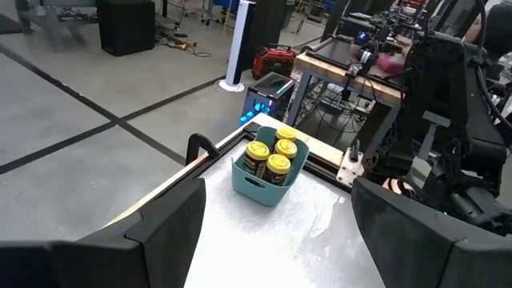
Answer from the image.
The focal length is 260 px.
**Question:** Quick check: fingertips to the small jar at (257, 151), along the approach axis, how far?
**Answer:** 41.2 centimetres.

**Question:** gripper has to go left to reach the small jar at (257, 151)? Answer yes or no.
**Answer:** Yes.

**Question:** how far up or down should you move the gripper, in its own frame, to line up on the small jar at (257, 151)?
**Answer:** 14.1 centimetres down.

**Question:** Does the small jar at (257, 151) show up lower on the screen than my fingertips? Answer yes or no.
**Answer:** No.

